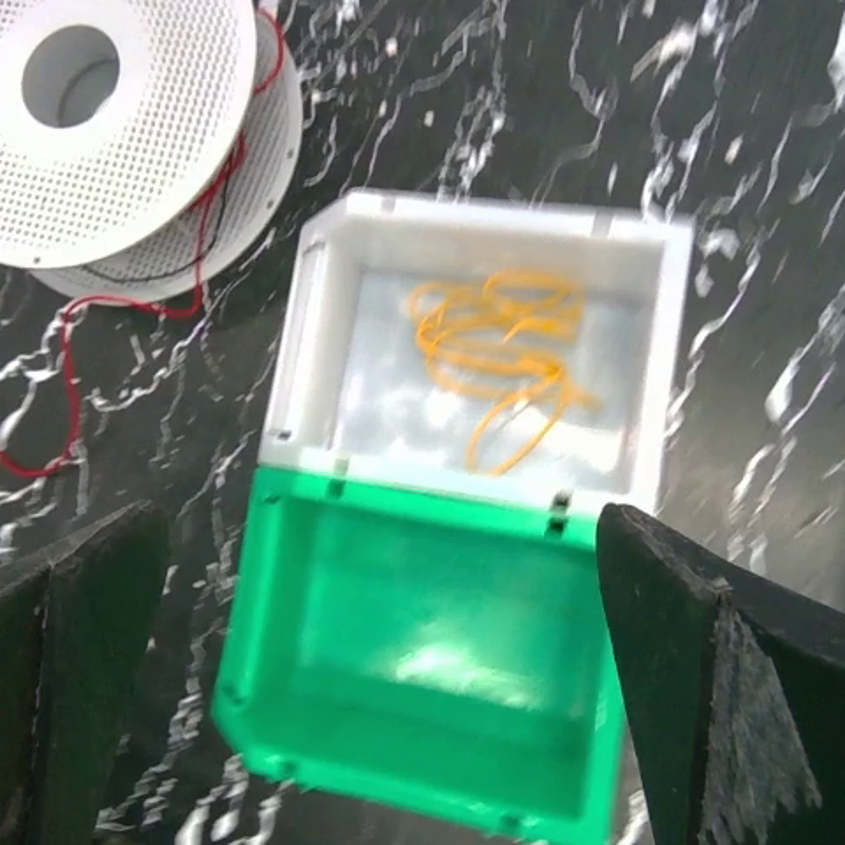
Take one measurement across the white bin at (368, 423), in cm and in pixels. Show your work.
Actual size ≈ 12.1 cm
Edges: (456, 495), (494, 202)
Size in the image = √((494 − 456)² + (495 − 202)²) = 295 px
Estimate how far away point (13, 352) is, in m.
0.439
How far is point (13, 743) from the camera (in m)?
0.084
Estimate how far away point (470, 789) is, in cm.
29.6
